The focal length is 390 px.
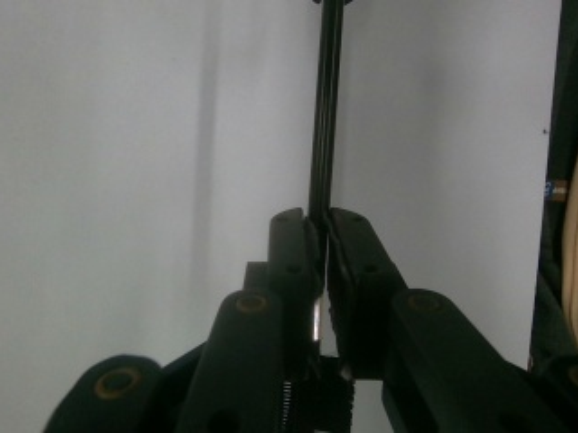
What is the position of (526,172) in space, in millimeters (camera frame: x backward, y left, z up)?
(-177, -106, 20)

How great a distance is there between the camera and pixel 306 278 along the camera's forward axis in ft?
0.26

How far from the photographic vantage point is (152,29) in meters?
0.16

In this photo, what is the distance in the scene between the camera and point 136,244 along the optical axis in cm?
15.8

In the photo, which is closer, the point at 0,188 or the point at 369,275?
the point at 369,275

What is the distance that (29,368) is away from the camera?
15.0 centimetres

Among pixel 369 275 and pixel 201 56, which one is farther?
pixel 201 56

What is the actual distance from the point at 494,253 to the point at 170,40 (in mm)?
167

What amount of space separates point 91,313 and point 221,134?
9.0cm

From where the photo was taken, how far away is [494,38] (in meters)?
0.18

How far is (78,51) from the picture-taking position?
15.9 centimetres

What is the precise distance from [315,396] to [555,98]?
24.2cm

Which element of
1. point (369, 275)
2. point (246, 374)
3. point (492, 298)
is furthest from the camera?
point (492, 298)

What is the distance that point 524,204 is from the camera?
0.18 m

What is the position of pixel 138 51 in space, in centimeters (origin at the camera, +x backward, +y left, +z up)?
(-16.2, 6.3, 6.9)

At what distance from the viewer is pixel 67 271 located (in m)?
0.15

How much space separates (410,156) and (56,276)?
155 millimetres
